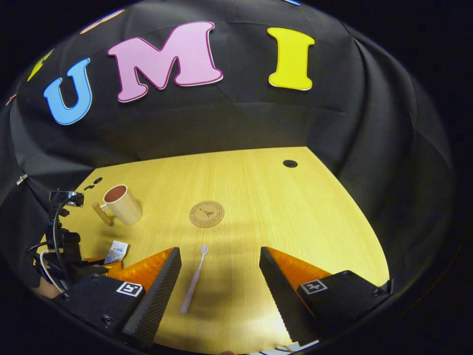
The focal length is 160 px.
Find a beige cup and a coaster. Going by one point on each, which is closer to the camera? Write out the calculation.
Beige cup: at (119, 201), depth ≈ 32.3 cm
Coaster: at (206, 212), depth ≈ 39.0 cm
Depths: 32.3 < 39.0
Answer: beige cup
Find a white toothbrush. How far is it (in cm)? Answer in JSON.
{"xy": [204, 248], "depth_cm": 30.6}
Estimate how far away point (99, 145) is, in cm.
55.9
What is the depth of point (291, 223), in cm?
32.3
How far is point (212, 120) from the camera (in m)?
0.523
